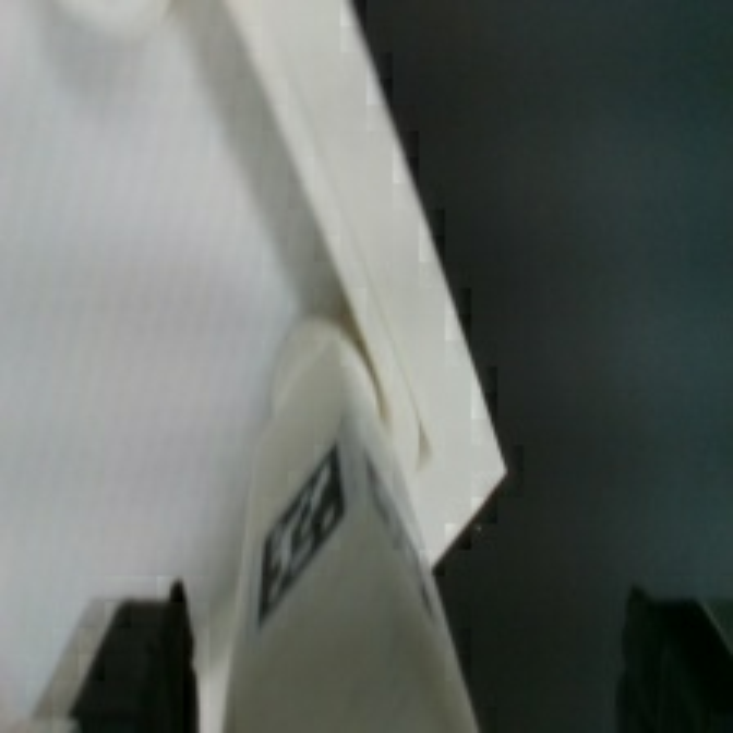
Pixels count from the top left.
Query: Estimate the camera's range to the tabletop seen at [132, 296]. A rough figure will do.
Result: 168mm
Query: What's the depth to pixel [289, 99]? A rough figure will do.
Result: 146mm
Query: Check if pixel [571, 701] is closer to camera than pixel [463, 67].
Result: Nope
Query: How far from the camera would you say pixel [574, 564] is? A rough figure will do.
Result: 224mm
Query: Quick one: depth of pixel [708, 240]? A rough figure will do.
Result: 217mm
Query: I want to know how far the tabletop seen at [132, 296] is from pixel [554, 355]. A rough figure will do.
Result: 157mm
Query: From this vantage point, how far off is pixel [459, 34]? A rough figure will do.
Result: 182mm
Query: depth from camera for pixel [554, 355]
A rough figure will do.
Result: 208mm
